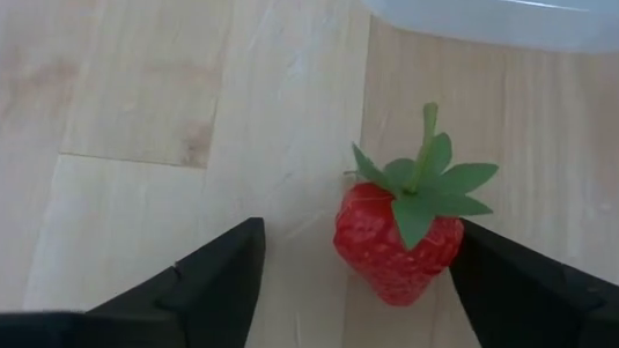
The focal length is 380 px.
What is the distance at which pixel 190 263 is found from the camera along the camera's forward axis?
3.00 inches

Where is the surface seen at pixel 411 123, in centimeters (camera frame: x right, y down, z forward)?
(3.4, -1.7, 12.2)

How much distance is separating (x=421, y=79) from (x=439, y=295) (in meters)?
0.070

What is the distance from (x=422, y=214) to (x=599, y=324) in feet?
0.122

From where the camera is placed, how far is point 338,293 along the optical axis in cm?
11.2

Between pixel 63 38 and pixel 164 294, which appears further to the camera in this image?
pixel 63 38

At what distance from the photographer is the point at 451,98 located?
12.4cm

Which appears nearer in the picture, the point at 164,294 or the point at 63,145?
the point at 164,294

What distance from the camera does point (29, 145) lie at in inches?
4.75

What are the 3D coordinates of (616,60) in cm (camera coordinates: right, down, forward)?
(10.9, -4.0, 12.7)

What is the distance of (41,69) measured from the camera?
0.125 metres

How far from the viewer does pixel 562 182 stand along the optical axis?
0.118 metres

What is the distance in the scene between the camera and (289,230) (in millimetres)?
115

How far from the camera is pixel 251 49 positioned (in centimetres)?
12.7

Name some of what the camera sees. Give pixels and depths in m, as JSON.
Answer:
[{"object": "strawberry", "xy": [403, 232], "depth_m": 0.081}]

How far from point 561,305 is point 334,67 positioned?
0.306 feet

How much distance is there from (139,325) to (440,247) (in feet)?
0.207
